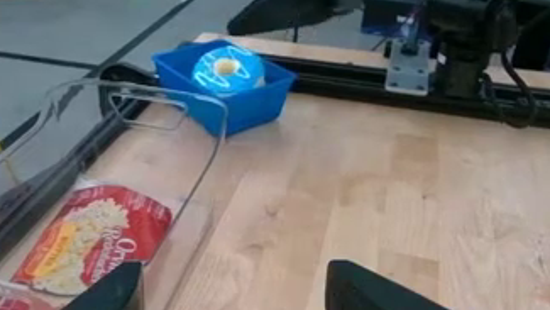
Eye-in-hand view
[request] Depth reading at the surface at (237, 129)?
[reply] The surface at (237, 129) sits 63.3 cm from the camera.
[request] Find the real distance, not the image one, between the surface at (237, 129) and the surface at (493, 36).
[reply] The surface at (237, 129) and the surface at (493, 36) sit about 30.1 cm from each other.
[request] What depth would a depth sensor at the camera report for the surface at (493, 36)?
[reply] The range from the camera to the surface at (493, 36) is 66.2 cm.
